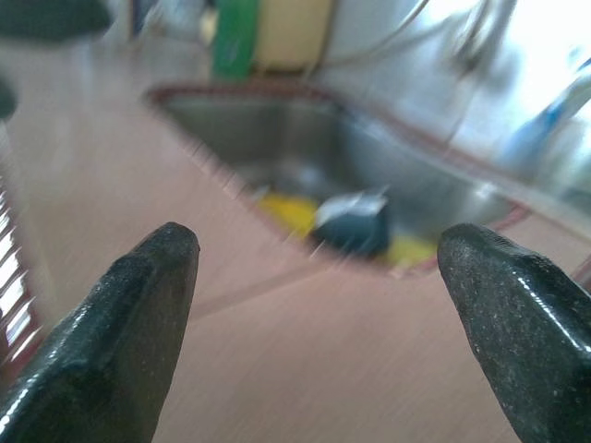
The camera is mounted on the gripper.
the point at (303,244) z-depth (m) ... 0.258
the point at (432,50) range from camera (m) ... 0.579
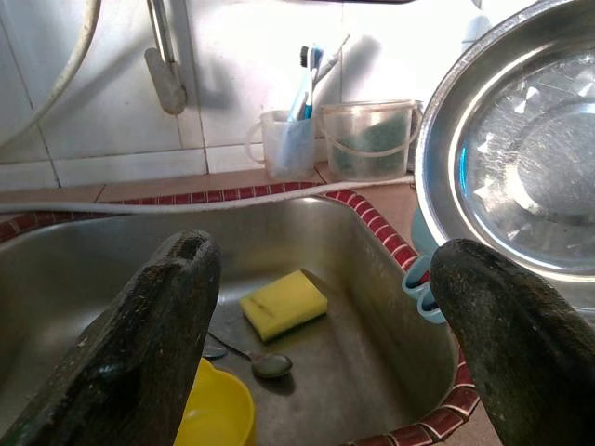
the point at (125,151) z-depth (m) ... 0.486
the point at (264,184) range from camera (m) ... 0.485
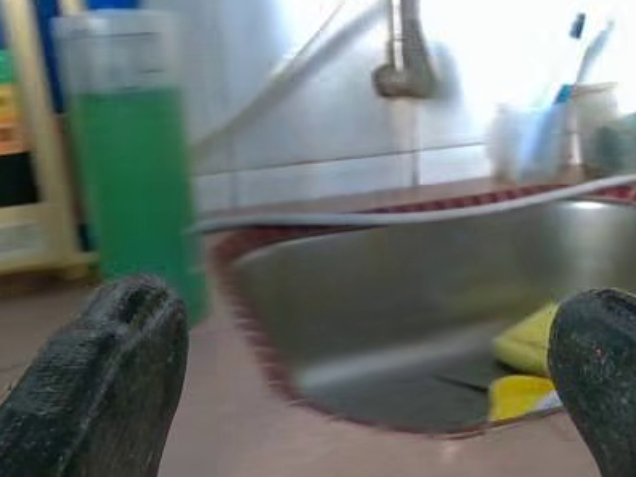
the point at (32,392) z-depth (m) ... 0.067
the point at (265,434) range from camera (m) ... 0.267
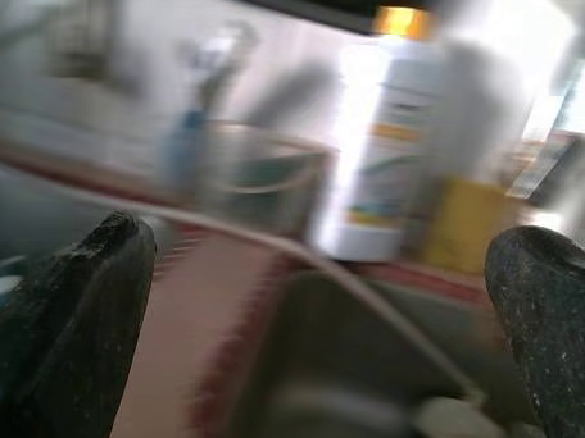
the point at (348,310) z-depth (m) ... 0.487
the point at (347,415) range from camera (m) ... 0.508
